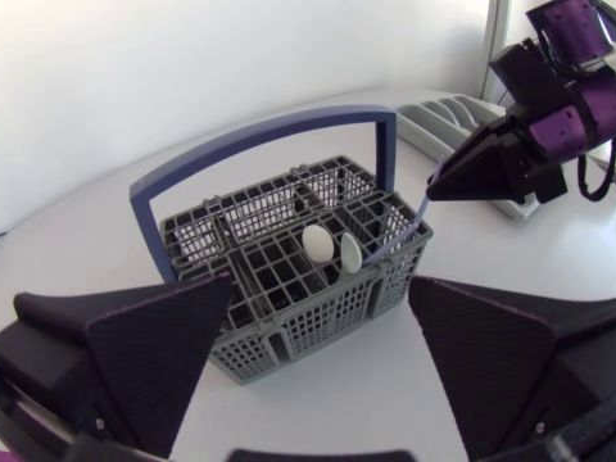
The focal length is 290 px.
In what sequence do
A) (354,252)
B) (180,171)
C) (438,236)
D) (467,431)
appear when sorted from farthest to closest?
1. (438,236)
2. (354,252)
3. (180,171)
4. (467,431)

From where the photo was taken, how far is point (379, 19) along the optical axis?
662 millimetres

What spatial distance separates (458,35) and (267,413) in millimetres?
1272

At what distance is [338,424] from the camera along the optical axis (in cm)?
23.6

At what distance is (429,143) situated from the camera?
1.631ft

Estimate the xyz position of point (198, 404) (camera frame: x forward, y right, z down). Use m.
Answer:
(0.250, -0.115, 0.183)

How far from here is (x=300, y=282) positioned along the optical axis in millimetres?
219

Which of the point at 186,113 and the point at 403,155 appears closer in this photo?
the point at 403,155

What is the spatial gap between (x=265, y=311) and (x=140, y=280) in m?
0.254

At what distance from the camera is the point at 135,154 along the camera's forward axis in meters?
0.577

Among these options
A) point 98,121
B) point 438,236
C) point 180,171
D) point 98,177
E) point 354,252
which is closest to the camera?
point 180,171

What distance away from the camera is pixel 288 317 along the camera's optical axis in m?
0.208

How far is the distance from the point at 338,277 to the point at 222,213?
0.403ft

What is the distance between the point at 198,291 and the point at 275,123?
0.136m

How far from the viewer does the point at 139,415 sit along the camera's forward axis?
0.171ft

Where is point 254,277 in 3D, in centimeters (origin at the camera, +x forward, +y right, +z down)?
(21.6, -4.0, 3.6)

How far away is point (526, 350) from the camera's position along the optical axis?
0.042 metres

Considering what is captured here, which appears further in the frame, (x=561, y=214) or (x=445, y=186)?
(x=561, y=214)

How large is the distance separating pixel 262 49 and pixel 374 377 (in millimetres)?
677

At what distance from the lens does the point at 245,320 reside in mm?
216

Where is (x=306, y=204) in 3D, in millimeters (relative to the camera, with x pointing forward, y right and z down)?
(275, -2, -25)

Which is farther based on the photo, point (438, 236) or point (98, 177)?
point (98, 177)

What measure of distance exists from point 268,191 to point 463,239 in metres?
0.286
